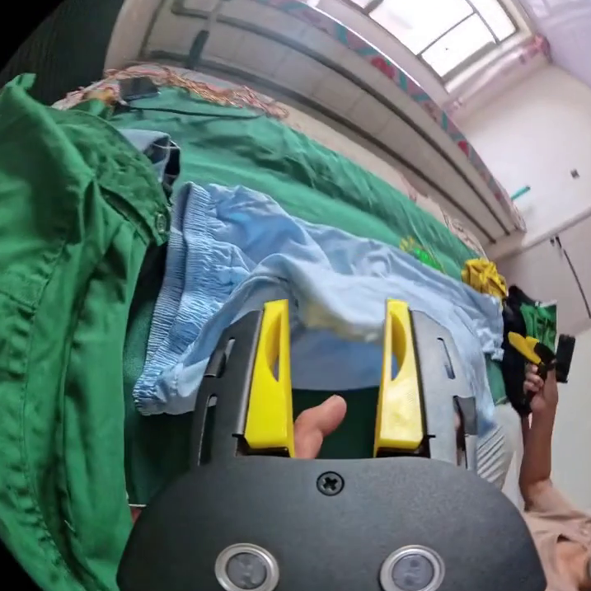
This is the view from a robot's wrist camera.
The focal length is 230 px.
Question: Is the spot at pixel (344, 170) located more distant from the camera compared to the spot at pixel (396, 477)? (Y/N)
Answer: Y

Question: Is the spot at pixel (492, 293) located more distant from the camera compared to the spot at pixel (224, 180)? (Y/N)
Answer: Y

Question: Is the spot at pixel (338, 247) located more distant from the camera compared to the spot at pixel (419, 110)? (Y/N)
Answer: N

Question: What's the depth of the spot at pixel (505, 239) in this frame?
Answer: The z-distance from the camera to the spot at pixel (505, 239) is 257.9 centimeters.

